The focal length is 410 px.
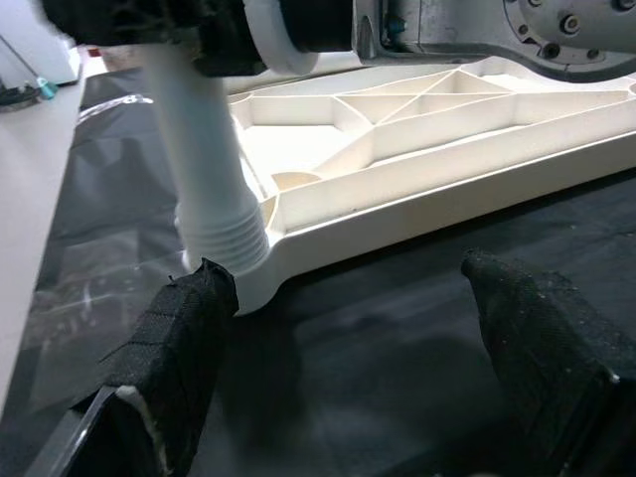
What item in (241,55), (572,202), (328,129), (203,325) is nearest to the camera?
(203,325)

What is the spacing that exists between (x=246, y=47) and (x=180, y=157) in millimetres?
58

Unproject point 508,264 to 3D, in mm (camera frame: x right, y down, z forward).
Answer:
(41, 5, 90)

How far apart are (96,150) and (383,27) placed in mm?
450

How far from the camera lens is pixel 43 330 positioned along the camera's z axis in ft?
0.86

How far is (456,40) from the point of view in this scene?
0.15 m

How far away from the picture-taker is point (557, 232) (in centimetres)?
29.0

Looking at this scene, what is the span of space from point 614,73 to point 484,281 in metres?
0.10

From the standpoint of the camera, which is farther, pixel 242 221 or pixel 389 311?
pixel 389 311

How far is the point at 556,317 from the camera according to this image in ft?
0.23

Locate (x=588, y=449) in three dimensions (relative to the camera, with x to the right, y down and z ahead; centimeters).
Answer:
(4.3, 3.4, 6.5)

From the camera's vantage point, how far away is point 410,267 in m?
0.28

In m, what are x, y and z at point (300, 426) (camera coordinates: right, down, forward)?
(-0.011, 0.092, 0.198)

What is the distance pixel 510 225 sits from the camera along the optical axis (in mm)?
298

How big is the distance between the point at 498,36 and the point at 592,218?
0.22 meters

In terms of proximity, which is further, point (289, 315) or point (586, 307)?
point (289, 315)

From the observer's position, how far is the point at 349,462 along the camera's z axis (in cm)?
18.4

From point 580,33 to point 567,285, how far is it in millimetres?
98

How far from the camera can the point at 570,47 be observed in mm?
134

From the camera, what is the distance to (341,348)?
0.765 feet

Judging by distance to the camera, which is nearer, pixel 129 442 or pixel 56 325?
pixel 129 442

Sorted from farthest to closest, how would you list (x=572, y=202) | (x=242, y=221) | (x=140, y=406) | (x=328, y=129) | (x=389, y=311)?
(x=328, y=129) > (x=572, y=202) > (x=389, y=311) > (x=242, y=221) > (x=140, y=406)

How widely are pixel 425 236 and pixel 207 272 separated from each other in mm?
226
